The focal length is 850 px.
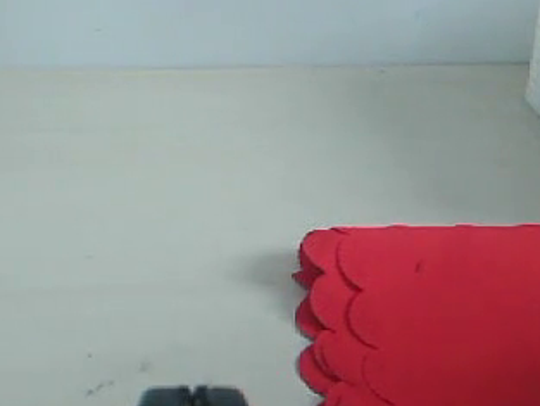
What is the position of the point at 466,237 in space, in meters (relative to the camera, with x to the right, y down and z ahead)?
(0.107, 0.019, 0.477)

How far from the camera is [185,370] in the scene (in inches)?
15.70

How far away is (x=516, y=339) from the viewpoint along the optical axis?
16.42 inches

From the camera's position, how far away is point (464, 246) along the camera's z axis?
1.549 ft

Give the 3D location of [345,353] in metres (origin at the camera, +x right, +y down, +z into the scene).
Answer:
(0.036, 0.072, 0.409)

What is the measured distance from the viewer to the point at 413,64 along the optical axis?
2.349ft

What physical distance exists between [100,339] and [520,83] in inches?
16.77

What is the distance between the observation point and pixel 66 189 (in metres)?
0.526

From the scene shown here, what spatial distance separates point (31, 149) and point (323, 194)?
0.198 m

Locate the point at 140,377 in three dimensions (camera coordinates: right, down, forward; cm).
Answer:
(-6.1, 8.2, 39.3)

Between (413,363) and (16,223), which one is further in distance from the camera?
(16,223)

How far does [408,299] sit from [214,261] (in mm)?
107

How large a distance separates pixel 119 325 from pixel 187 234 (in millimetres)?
88

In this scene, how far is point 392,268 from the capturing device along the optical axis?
0.455 m

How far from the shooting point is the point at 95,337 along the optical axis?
1.357ft

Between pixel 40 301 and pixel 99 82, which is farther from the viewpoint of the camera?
pixel 99 82

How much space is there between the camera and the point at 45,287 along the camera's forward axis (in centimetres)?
44.3

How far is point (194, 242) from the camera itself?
19.11 inches

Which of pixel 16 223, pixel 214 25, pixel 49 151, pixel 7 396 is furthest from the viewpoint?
pixel 214 25

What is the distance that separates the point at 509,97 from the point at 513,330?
0.293 metres

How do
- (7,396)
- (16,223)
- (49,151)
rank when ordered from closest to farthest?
1. (7,396)
2. (16,223)
3. (49,151)

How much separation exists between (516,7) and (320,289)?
36.9 centimetres

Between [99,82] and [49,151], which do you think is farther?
[99,82]
